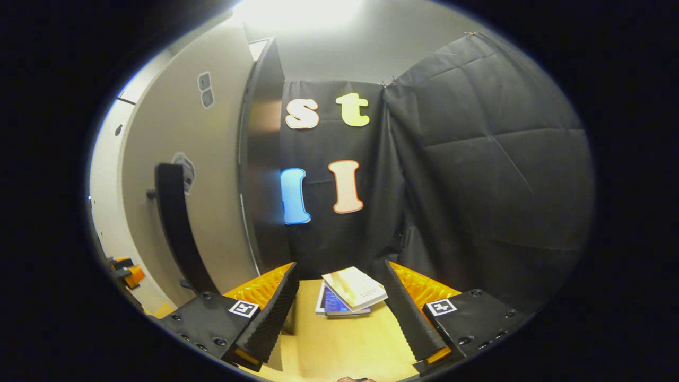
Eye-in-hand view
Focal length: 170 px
Looking at this photo, is the point at x=290, y=71 farther from the camera than the point at x=231, y=97? Answer in JSON. Answer: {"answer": true}
Please estimate how far the point at x=464, y=151 lies from the point at x=404, y=111. (Unit: metres) Answer in JSON. Answer: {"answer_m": 0.467}
At what distance from the camera does the point at x=330, y=127 appear (metres)? Answer in JSON. Answer: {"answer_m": 0.865}
Depth reading at the point at x=404, y=111 (metres)? Answer in JSON. Answer: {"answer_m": 0.771}
Depth of the point at x=274, y=216 from the viewer (metres)? Answer in JSON. Answer: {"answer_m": 0.452}
